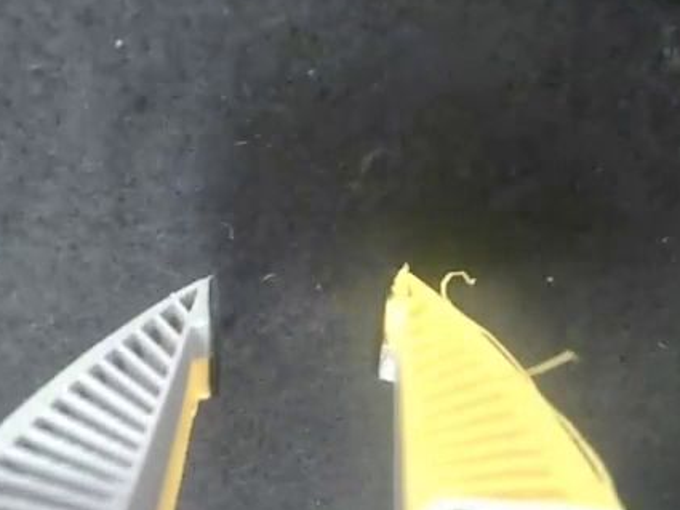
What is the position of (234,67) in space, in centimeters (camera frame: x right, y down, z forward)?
(-1.6, -2.9, 10.9)

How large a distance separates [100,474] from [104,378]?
17 mm

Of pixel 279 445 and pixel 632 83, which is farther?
pixel 279 445

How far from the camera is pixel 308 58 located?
11.0 cm

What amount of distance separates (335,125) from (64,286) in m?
0.056

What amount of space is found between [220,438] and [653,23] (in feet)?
0.353

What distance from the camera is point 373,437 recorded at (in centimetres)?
15.0

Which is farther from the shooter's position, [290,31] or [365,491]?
[365,491]

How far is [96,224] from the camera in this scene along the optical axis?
12.1 cm

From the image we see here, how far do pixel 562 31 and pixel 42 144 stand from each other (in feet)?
0.272

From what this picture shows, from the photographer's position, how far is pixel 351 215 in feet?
0.408

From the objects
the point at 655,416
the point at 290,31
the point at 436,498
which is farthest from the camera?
the point at 655,416

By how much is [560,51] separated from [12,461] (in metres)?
0.095

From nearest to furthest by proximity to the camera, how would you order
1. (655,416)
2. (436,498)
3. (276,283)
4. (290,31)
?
(436,498) < (290,31) < (276,283) < (655,416)

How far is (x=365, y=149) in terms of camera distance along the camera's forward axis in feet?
0.388

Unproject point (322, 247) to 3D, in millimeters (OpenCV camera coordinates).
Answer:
(-3, -1, 127)

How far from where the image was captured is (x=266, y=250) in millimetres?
126

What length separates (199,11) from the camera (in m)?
0.104

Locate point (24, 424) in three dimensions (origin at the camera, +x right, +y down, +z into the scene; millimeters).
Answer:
(-38, 21, 89)

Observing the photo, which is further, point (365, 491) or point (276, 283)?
point (365, 491)

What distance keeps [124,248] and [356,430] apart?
0.196 feet

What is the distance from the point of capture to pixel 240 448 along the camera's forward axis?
0.150 metres

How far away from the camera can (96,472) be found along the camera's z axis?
8.3cm
